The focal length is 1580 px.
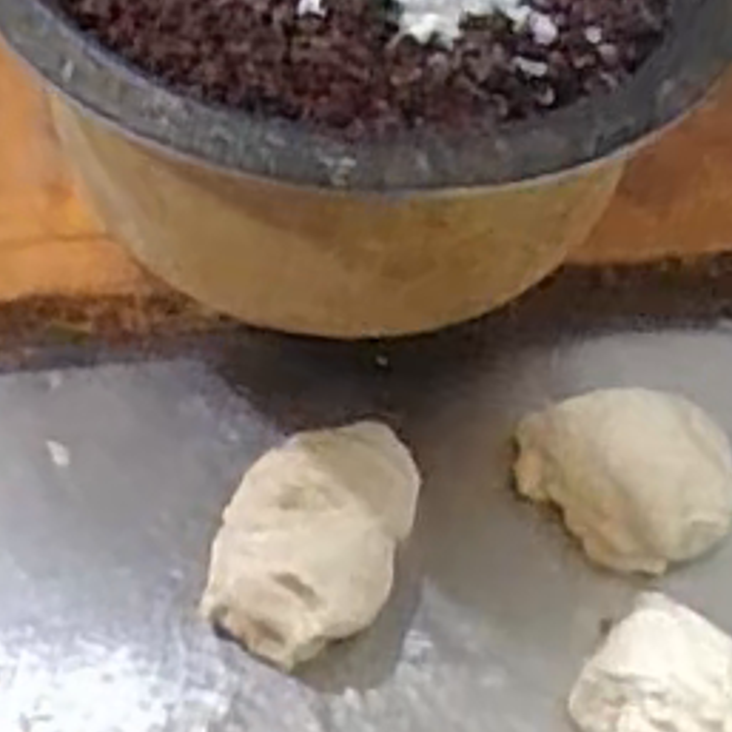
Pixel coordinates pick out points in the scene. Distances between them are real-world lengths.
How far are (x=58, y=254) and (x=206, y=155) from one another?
0.172 meters

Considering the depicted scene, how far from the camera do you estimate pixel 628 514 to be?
24.52 inches

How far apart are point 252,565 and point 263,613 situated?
18mm

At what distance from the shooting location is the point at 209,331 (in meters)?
0.678

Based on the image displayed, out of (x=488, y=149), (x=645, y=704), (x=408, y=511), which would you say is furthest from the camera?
(x=408, y=511)

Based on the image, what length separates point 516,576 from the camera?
0.628 m

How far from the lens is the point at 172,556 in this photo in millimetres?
609

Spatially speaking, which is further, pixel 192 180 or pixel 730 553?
pixel 730 553

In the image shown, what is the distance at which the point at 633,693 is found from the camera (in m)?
0.573

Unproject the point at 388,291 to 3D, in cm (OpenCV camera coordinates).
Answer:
(0.8, -2.8, 59.5)

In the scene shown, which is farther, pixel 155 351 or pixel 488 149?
pixel 155 351

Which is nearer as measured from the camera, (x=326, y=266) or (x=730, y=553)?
(x=326, y=266)

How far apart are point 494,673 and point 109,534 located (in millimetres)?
155

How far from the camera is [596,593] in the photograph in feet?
2.033

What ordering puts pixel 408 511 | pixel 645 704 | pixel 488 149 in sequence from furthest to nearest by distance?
pixel 408 511 > pixel 645 704 > pixel 488 149

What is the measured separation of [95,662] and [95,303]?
0.521 feet

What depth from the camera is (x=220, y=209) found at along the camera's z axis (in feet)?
1.871

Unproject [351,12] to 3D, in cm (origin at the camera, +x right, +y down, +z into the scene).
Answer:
(-0.5, -12.8, 56.6)

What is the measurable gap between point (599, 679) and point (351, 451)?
0.414 ft

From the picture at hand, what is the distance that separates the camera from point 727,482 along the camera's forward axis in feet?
2.134

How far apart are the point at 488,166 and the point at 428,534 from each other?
0.609ft

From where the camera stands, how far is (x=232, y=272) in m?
0.606

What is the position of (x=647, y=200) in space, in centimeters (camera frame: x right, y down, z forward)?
(13.1, -7.7, 73.6)
